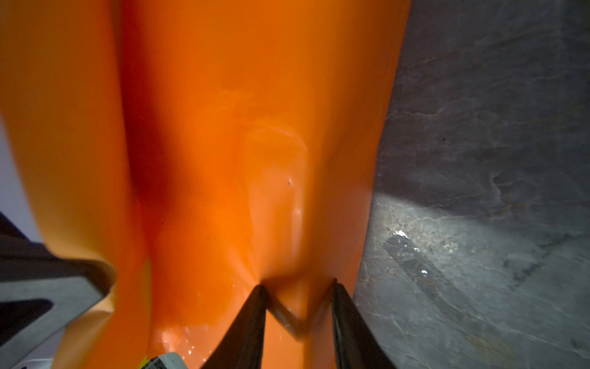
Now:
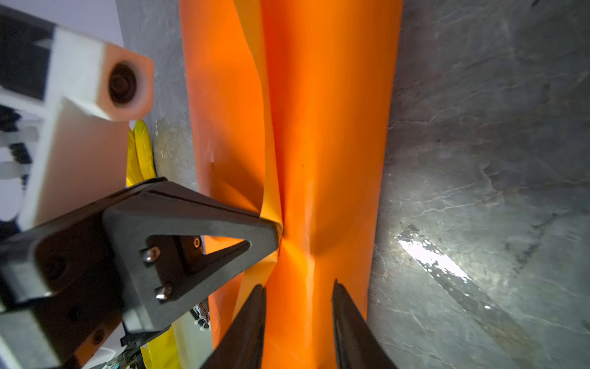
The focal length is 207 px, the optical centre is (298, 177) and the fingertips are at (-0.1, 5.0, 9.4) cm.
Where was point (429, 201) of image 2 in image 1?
[423, 209]
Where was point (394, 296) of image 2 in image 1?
[375, 301]
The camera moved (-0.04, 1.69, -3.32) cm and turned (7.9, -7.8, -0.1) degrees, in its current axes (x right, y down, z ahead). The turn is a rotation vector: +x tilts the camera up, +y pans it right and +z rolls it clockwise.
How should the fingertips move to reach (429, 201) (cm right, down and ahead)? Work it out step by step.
Match in image 1: (423, 209)
Lens distortion: small
With the camera's turn undone = (423, 209) rotated by (-7.9, 7.8, 0.1) degrees = (470, 244)
Disparity in y = 244 − 201 = 43 px
Pixels from centre = 244 − 177 = 67 px
Depth = (focal length × move down − pixels from centre × move ahead) ÷ disparity = (207 × 1.69 − 67 × (-3.32)) ÷ 43 = (349.83 − (-222.44)) ÷ 43 = 572.27 ÷ 43 = 13.3 cm
Right of the camera = (x − centre x) × depth ÷ focal length = (429 − 298) × 13.3 ÷ 207 = 8.4 cm
Down from the camera = (y − centre y) × depth ÷ focal length = (201 − 177) × 13.3 ÷ 207 = 1.5 cm
From the fingertips = (right, down, depth) − fingertips = (8.4, 1.5, 13.3) − (-0.1, 5.0, 9.4) = (8.5, -3.5, 3.9) cm
Between the fingers? no
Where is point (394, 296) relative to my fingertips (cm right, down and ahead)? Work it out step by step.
Match in image 1: (375, 301)
Lens distortion: small
With the camera's turn undone = (375, 301) rotated by (-7.9, 7.8, 0.1) degrees = (419, 354)
Disparity in y = 354 − 296 = 58 px
Pixels from centre = 354 − 177 = 177 px
Depth = (focal length × move down − pixels from centre × move ahead) ÷ disparity = (207 × 1.69 − 177 × (-3.32)) ÷ 58 = (349.83 − (-587.64)) ÷ 58 = 937.47 ÷ 58 = 16.2 cm
Right of the camera ≈ 7.5 cm
Down from the camera ≈ 8.7 cm
From the fingertips = (right, down, depth) − fingertips = (7.5, 8.7, 16.2) − (-0.1, 5.0, 9.4) = (7.6, 3.7, 6.8) cm
Between the fingers? no
